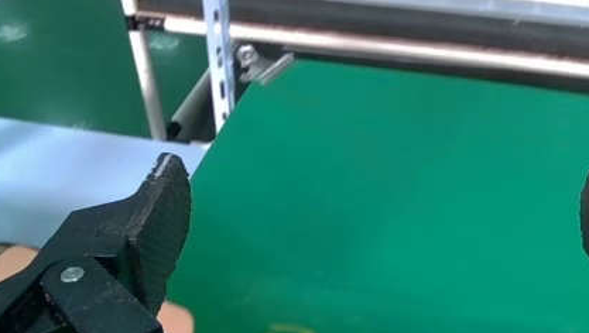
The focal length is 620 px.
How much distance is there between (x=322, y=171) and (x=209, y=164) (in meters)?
0.12

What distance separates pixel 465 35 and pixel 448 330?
1.827 feet

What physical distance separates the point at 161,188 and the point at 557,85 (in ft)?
2.93

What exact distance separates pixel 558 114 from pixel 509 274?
26.6 centimetres

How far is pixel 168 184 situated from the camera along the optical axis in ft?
0.48

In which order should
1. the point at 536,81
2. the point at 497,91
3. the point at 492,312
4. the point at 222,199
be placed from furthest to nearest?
the point at 536,81 → the point at 497,91 → the point at 222,199 → the point at 492,312

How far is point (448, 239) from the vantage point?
0.55 meters

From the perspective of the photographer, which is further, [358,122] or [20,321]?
[358,122]

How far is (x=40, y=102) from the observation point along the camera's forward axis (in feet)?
7.07

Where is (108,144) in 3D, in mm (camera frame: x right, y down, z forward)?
(-246, -30, 848)

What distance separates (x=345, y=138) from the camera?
670 millimetres

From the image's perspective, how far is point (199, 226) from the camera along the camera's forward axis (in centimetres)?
57.9

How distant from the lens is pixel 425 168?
0.63 meters

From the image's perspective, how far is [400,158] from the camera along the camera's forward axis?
2.106ft

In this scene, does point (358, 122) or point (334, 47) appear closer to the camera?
point (358, 122)

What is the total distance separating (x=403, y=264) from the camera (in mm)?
533

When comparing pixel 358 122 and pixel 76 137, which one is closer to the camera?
pixel 358 122

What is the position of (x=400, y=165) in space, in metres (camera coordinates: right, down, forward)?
(0.111, -0.001, 0.634)

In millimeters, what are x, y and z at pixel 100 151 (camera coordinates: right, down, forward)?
(-251, -20, 833)

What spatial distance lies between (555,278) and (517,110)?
0.25m

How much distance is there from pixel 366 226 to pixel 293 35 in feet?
1.62

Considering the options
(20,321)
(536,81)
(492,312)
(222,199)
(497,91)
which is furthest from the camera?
(536,81)

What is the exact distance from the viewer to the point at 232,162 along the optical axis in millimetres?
646
